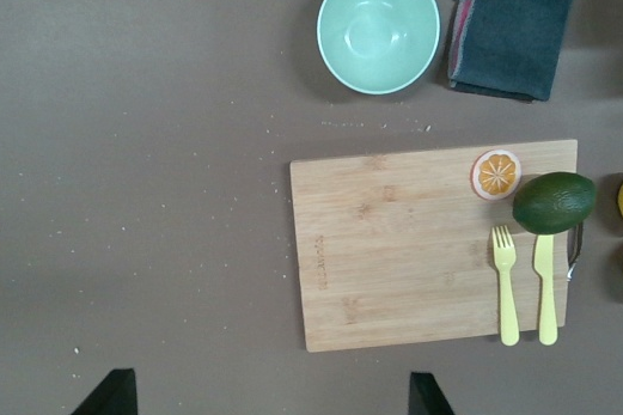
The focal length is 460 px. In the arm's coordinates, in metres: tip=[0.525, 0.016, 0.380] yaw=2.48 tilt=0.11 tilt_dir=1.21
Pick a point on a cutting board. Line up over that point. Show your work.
Cutting board: pixel (394, 225)
Spot straight below the gripper: (283, 192)
Gap right in the image ≈ 0.127 m
Gap up in the image ≈ -0.039 m
Image right, in the arm's axes = (cos(yaw), sin(yaw)) = (cos(2.48), sin(2.48)) = (-0.789, 0.614)
Image up, in the arm's axes = (-sin(yaw), cos(yaw)) = (-0.614, -0.789)
Move = gap right · image right + gap up · image up = 0.127 · (-0.789, 0.614) + (-0.039) · (-0.614, -0.789) = (-0.076, 0.109) m
Target = tip + move = (0.525, 0.016) + (-0.076, 0.109) = (0.449, 0.125) m
Length of the move = √((-0.076)² + 0.109²) = 0.133 m
Already lined up (within 0.02 m)? 0.133 ≥ 0.02, so no
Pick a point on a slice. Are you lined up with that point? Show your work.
Slice: pixel (494, 176)
Spot straight below the gripper: (283, 192)
Gap right in the image ≈ 0.240 m
Gap up in the image ≈ 0.017 m
Image right, in the arm's axes = (cos(yaw), sin(yaw)) = (cos(2.48), sin(2.48)) = (-0.789, 0.614)
Image up, in the arm's axes = (-sin(yaw), cos(yaw)) = (-0.614, -0.789)
Move = gap right · image right + gap up · image up = 0.240 · (-0.789, 0.614) + 0.017 · (-0.614, -0.789) = (-0.200, 0.134) m
Target = tip + move = (0.525, 0.016) + (-0.200, 0.134) = (0.325, 0.150) m
Length of the move = √((-0.200)² + 0.134²) = 0.241 m
Lined up (within 0.02 m)? 0.241 ≥ 0.02, so no
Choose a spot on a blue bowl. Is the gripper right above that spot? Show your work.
Blue bowl: pixel (378, 16)
Spot straight below the gripper: (283, 192)
Gap right in the image ≈ 0.102 m
Gap up in the image ≈ 0.187 m
Image right, in the arm's axes = (cos(yaw), sin(yaw)) = (cos(2.48), sin(2.48)) = (-0.789, 0.614)
Image up, in the arm's axes = (-sin(yaw), cos(yaw)) = (-0.614, -0.789)
Move = gap right · image right + gap up · image up = 0.102 · (-0.789, 0.614) + 0.187 · (-0.614, -0.789) = (-0.195, -0.085) m
Target = tip + move = (0.525, 0.016) + (-0.195, -0.085) = (0.330, -0.069) m
Length of the move = √((-0.195)² + (-0.085)²) = 0.213 m
Lined up (within 0.02 m)? 0.213 ≥ 0.02, so no
